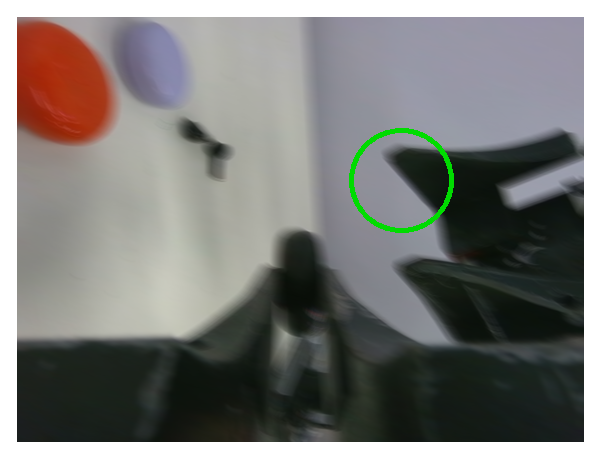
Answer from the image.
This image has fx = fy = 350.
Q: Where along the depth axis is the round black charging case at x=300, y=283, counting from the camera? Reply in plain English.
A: Along the camera's viewing axis, the round black charging case at x=300, y=283 is 14.0 cm out.
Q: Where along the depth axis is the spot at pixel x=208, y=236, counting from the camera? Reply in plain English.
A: From the viewpoint of this photo, the spot at pixel x=208, y=236 is 29.2 cm away.
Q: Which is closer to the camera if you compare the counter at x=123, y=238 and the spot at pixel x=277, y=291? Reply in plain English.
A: Of the counter at x=123, y=238 and the spot at pixel x=277, y=291, the one in front from the camera's view is the spot at pixel x=277, y=291.
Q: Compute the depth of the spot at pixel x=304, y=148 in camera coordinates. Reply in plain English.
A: Measured from the camera, the spot at pixel x=304, y=148 is 65.0 cm away.
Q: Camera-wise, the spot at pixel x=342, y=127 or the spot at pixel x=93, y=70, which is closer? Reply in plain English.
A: The nearer to the camera, of the spot at pixel x=342, y=127 and the spot at pixel x=93, y=70, is the spot at pixel x=93, y=70.
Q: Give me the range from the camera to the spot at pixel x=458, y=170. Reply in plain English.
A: Measured from the camera, the spot at pixel x=458, y=170 is 23.8 cm away.
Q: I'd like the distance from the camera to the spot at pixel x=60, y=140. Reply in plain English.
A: The range from the camera to the spot at pixel x=60, y=140 is 14.9 cm.
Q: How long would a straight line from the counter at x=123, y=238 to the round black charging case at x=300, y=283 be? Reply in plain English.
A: The straight-line distance between the counter at x=123, y=238 and the round black charging case at x=300, y=283 is 12.0 cm.
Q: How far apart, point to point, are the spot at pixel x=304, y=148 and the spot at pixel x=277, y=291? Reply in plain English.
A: The distance separating the spot at pixel x=304, y=148 and the spot at pixel x=277, y=291 is roughly 56.6 cm.
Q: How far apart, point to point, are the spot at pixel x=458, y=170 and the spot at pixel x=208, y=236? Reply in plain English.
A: From the spot at pixel x=458, y=170 to the spot at pixel x=208, y=236 it is 20.1 cm.
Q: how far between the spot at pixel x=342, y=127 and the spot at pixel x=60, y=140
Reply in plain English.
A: Between the spot at pixel x=342, y=127 and the spot at pixel x=60, y=140, the distance is 66.4 cm.
